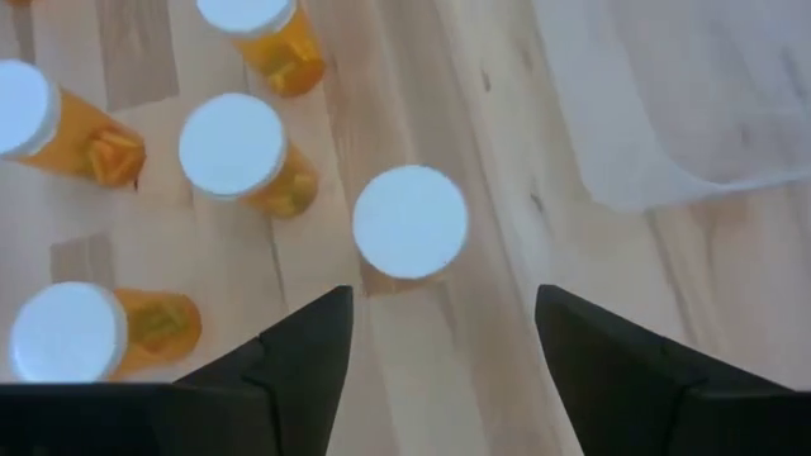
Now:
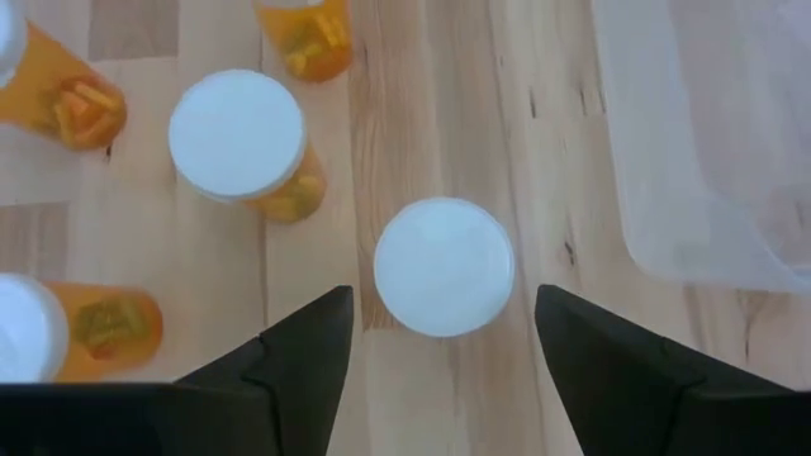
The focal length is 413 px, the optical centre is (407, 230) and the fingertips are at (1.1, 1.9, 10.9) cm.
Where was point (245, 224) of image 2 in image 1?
[253, 225]
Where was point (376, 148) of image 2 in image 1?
[356, 142]
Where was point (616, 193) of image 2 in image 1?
[570, 142]
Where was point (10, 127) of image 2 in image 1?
[55, 175]
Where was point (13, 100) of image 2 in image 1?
[55, 153]
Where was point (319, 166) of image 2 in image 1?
[308, 165]
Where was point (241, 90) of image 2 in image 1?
[231, 110]
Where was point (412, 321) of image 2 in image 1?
[390, 267]
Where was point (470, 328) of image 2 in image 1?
[443, 264]
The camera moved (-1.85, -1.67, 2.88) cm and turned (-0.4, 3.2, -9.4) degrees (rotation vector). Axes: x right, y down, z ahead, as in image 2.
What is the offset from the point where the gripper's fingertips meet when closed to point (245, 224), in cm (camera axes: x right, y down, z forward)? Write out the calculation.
In image 1: (253, 225)
Lens distortion: small
Without the rotation = (253, 225) rotated by (0.4, -3.2, 9.4) degrees = (229, 194)
Disparity in y = 194 − 224 = -30 px
Pixels from centre = 194 − 230 = -36 px
Depth = (focal length × move down − pixels from centre × move ahead) ÷ disparity = (413 × (-1.67) − (-36) × 2.88) ÷ (-30) = (-689.71 − (-103.68)) ÷ (-30) = -586.03 ÷ (-30) = 19.5 cm
Right of the camera = (x − centre x) × depth ÷ focal length = (245 − 407) × 19.5 ÷ 413 = -7.6 cm
Down from the camera = (y − centre y) × depth ÷ focal length = (224 − 230) × 19.5 ÷ 413 = -0.3 cm
Offset = (right, down, depth) − fingertips = (-7.6, -0.3, 19.5) − (1.1, 1.9, 10.9) = (-8.7, -2.2, 8.6) cm
Between the fingers? no
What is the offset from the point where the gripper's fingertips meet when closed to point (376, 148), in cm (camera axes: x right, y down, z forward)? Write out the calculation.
In image 1: (356, 142)
Lens distortion: small
Without the rotation = (356, 142) rotated by (0.4, -3.2, 9.4) degrees = (348, 129)
Disparity in x = 348 − 376 = -28 px
Pixels from centre = 348 − 407 = -59 px
Depth = (focal length × move right − pixels from centre × move ahead) ÷ disparity = (413 × (-1.85) − (-59) × 2.88) ÷ (-28) = (-764.05 − (-169.92)) ÷ (-28) = -594.13 ÷ (-28) = 21.2 cm
Right of the camera = (x − centre x) × depth ÷ focal length = (376 − 407) × 21.2 ÷ 413 = -1.6 cm
Down from the camera = (y − centre y) × depth ÷ focal length = (148 − 230) × 21.2 ÷ 413 = -4.2 cm
Offset = (right, down, depth) − fingertips = (-1.6, -4.2, 21.2) − (1.1, 1.9, 10.9) = (-2.7, -6.1, 10.3) cm
Between the fingers? no
